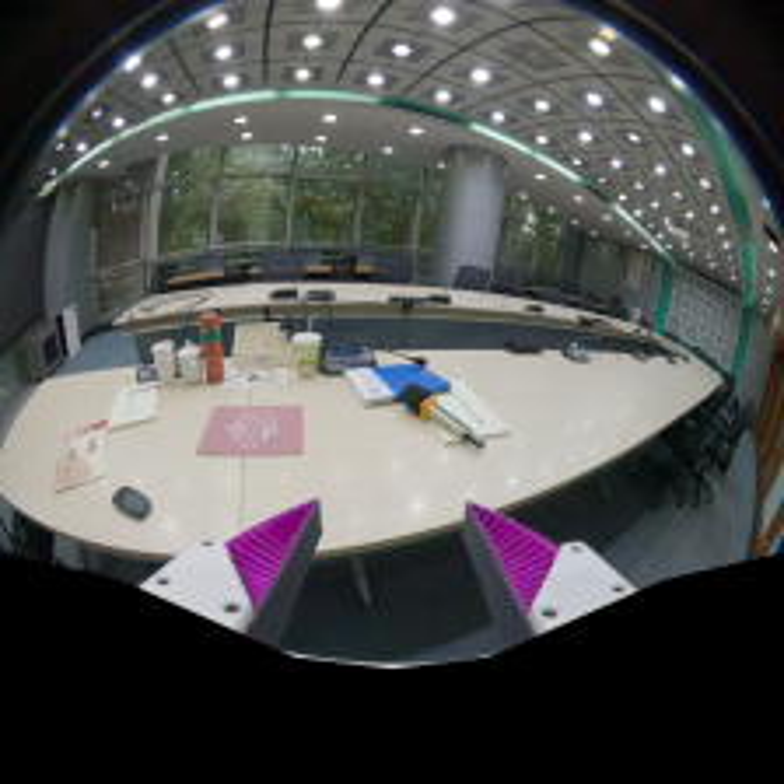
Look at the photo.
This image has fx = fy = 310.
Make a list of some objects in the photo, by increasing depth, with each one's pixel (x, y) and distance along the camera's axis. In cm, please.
1. pink mouse pad: [229, 428]; 68.9 cm
2. white bottle: [162, 355]; 76.4 cm
3. red bottle: [211, 323]; 80.1 cm
4. black microphone: [418, 400]; 82.0 cm
5. paper cup: [306, 344]; 91.5 cm
6. blue book: [379, 386]; 93.0 cm
7. white notepad: [460, 400]; 94.0 cm
8. black office chair: [271, 264]; 299.6 cm
9. black office chair: [166, 271]; 357.9 cm
10. black office chair: [215, 260]; 364.1 cm
11. black office chair: [386, 267]; 366.8 cm
12. black office chair: [551, 292]; 380.7 cm
13. black office chair: [467, 278]; 388.8 cm
14. black office chair: [512, 281]; 431.7 cm
15. black office chair: [621, 309]; 595.3 cm

